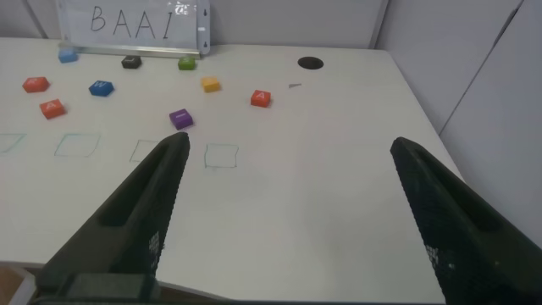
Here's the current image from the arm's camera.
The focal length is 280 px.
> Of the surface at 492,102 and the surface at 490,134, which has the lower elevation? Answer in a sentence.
It's the surface at 490,134.
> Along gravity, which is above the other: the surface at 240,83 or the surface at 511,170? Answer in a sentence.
It's the surface at 511,170.
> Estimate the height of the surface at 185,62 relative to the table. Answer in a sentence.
Its height is 0.7 in.
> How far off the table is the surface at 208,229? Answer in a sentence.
It's 0.0 in up.
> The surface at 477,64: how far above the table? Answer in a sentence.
It's 4.4 in up.
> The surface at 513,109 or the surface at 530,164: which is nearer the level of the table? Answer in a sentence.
It's the surface at 530,164.
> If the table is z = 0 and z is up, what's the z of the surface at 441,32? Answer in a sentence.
It's 4.5 in up.
